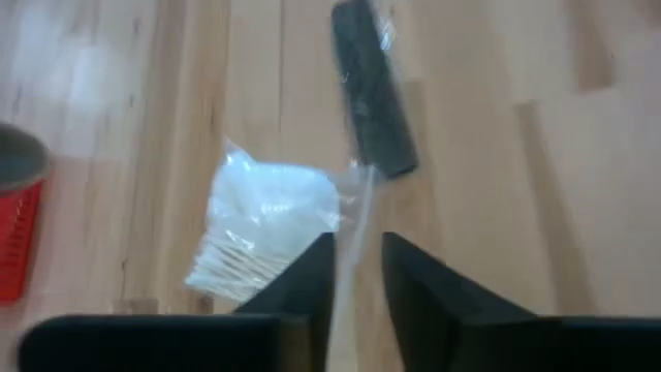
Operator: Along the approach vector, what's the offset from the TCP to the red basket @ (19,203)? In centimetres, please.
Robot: Approximately 15.0 centimetres.
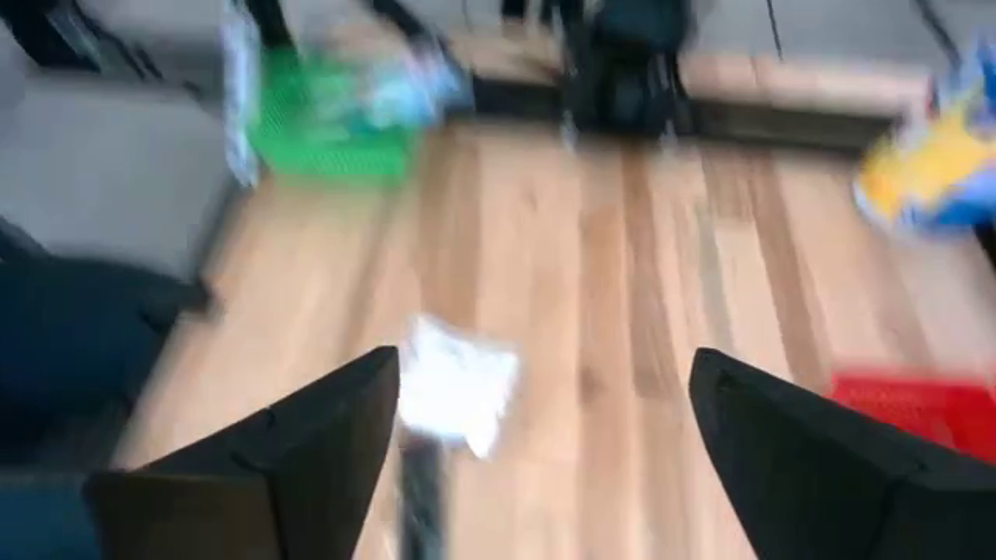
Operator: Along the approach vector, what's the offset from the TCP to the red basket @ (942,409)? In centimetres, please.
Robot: Approximately 22.3 centimetres.
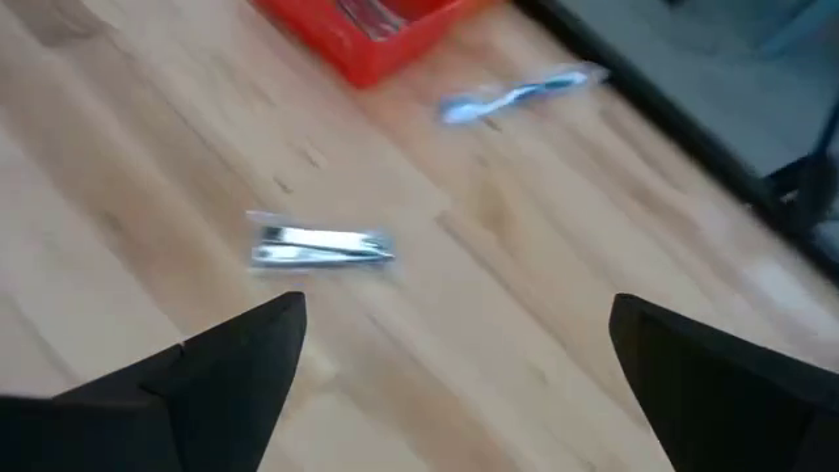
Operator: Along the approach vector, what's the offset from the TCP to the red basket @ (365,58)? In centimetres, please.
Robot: Approximately 21.2 centimetres.
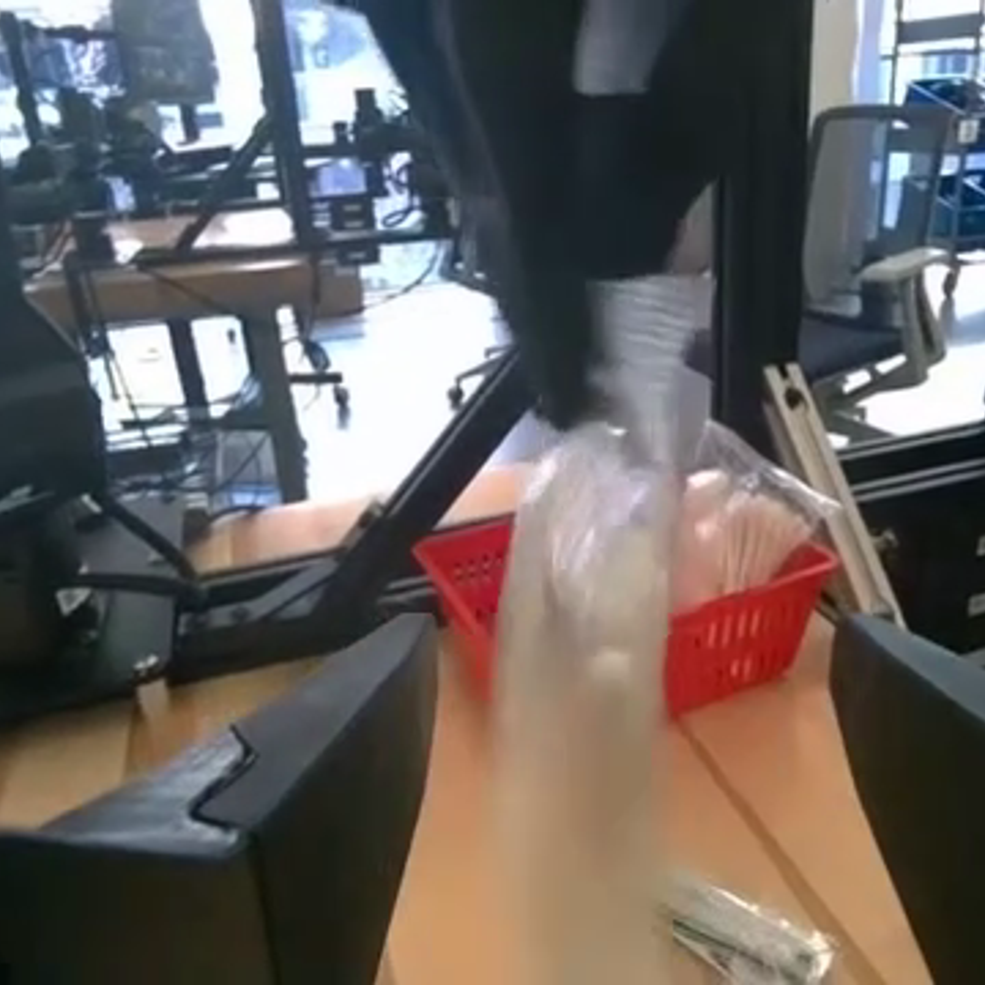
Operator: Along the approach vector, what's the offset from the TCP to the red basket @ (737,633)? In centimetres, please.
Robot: Approximately 22.5 centimetres.
